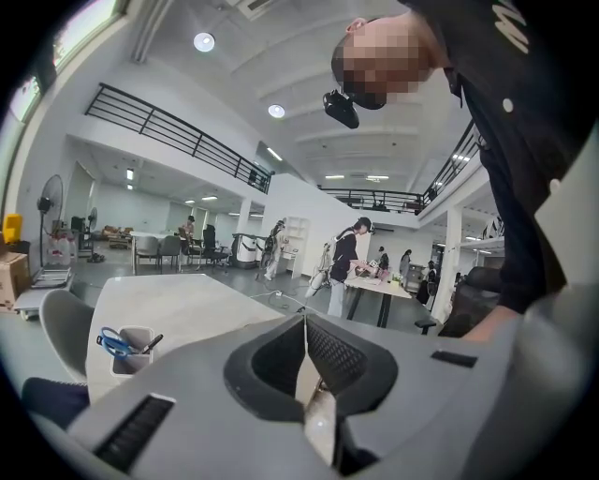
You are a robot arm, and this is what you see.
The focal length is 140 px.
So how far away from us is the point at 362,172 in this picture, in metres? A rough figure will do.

Close to 6.88 m.

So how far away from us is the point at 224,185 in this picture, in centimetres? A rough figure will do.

It's roughly 369 cm from the lens.

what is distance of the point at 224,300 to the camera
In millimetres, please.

The depth is 636 mm.

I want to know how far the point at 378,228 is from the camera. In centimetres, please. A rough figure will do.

I'd estimate 510 cm.

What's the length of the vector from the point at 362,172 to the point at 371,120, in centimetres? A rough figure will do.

Roughly 319 cm.

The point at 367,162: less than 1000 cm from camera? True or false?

True.

